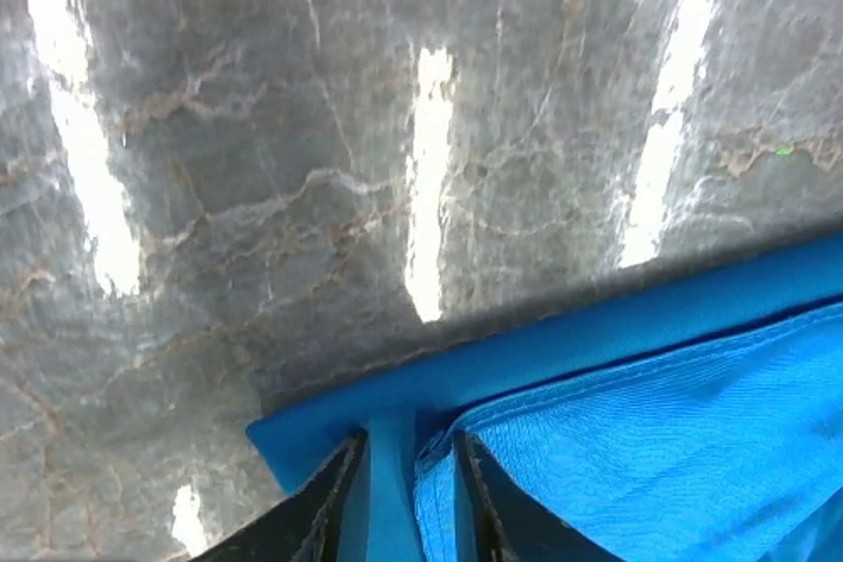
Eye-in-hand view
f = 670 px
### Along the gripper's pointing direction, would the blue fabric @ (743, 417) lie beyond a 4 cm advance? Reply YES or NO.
NO

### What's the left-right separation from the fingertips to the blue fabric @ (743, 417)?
Maybe 9.1 cm right.

